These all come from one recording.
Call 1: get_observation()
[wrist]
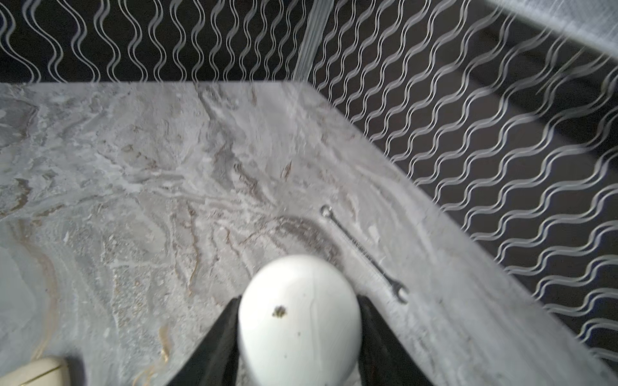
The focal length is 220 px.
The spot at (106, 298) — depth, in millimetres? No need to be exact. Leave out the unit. 208
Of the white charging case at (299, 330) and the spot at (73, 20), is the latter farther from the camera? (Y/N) Y
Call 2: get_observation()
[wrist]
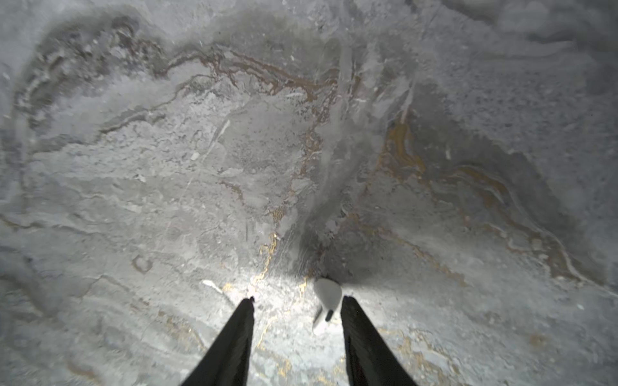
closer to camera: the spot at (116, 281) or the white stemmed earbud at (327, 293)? white stemmed earbud at (327, 293)
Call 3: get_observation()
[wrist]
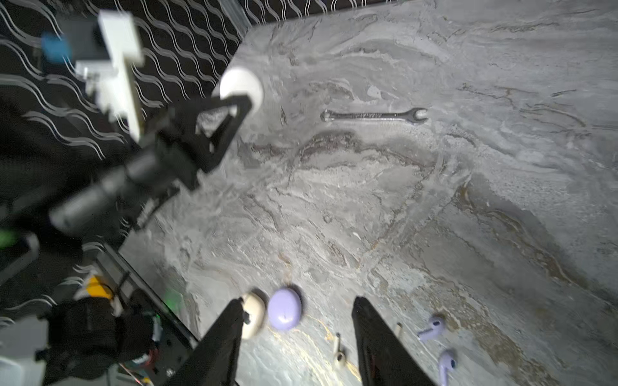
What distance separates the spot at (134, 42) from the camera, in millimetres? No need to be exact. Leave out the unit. 172
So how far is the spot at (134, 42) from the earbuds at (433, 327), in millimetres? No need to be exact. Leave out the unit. 378
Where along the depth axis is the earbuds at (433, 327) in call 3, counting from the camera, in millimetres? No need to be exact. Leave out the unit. 233
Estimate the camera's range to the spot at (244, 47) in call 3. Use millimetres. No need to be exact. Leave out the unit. 652
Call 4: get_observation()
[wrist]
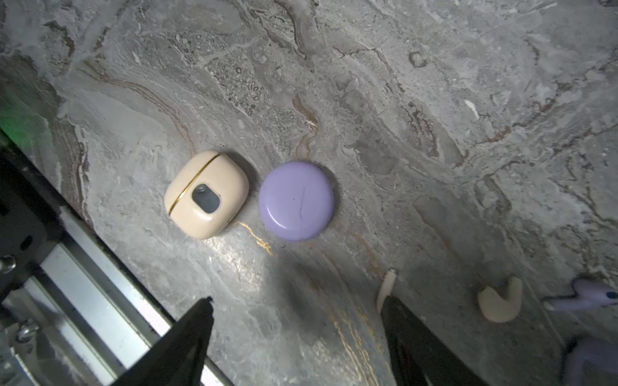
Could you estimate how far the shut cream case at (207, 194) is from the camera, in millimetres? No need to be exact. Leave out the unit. 137
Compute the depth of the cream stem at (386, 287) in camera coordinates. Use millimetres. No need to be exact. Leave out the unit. 139
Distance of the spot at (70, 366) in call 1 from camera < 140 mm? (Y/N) N
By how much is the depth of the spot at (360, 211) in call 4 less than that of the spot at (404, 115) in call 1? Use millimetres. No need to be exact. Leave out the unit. 395
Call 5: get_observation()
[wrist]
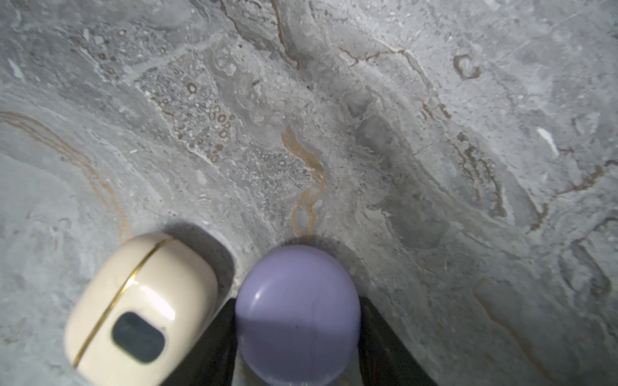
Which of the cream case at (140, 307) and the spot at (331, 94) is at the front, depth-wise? cream case at (140, 307)
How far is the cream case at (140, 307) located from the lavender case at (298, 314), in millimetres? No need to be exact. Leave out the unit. 57
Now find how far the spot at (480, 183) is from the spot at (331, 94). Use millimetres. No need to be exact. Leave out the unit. 82
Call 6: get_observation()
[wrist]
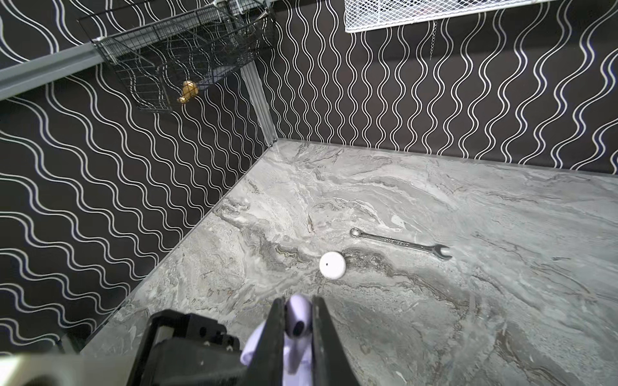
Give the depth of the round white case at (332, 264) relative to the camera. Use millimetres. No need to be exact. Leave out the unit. 396
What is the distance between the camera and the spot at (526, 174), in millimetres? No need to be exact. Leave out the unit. 457
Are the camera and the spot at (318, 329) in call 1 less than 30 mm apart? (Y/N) N
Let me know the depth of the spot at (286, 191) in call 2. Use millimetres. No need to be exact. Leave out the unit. 131
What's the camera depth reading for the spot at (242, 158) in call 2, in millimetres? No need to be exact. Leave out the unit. 133
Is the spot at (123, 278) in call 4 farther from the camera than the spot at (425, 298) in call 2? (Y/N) Y
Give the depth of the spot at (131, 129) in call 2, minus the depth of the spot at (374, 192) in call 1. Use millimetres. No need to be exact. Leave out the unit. -305
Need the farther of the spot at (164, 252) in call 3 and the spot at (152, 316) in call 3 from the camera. spot at (164, 252) in call 3
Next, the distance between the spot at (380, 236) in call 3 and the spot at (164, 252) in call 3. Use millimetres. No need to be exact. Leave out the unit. 433
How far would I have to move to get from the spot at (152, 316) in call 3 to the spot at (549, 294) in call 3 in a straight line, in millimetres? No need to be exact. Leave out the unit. 536
